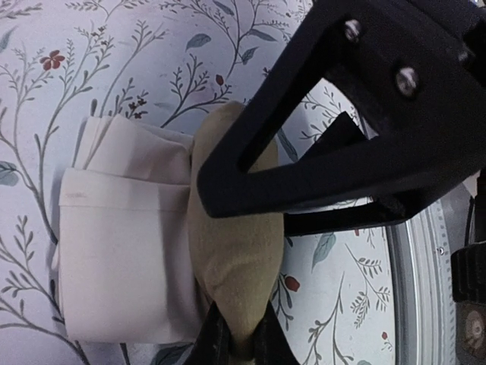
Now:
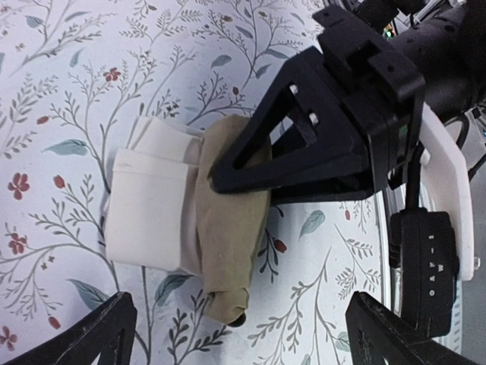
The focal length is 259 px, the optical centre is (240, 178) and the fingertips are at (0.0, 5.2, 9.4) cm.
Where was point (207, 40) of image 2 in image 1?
[180, 15]
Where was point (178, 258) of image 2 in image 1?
[168, 327]
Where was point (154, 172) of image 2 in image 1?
[121, 203]
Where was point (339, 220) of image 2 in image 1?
[350, 238]
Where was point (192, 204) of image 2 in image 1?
[183, 246]
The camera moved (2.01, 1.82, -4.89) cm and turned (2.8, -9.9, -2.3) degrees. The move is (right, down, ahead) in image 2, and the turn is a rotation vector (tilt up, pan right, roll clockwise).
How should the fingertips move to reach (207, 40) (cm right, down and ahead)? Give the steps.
Same point in image 1: (180, 15)
Lens distortion: too large to triangulate
Estimated depth ≈ 21.7 cm
Right of the camera ≈ -3.1 cm
Down from the camera ≈ -12.8 cm
Offset = (right, down, depth) - fingertips = (-3.1, -12.8, 21.7) - (0.0, 5.2, 9.4) = (-3.1, -18.0, 12.3) cm
Would closing now pinch that exact spot? no
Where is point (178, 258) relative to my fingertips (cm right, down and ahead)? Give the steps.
Same point in image 1: (168, 327)
Lens distortion: too large to triangulate
Estimated depth ≈ 13.6 cm
Right of the camera ≈ -3.5 cm
Down from the camera ≈ 4.4 cm
Offset = (right, down, depth) - fingertips = (-3.5, 4.4, 13.6) - (0.0, 5.2, 9.4) = (-3.5, -0.8, 4.2) cm
Would closing now pinch that exact spot? no
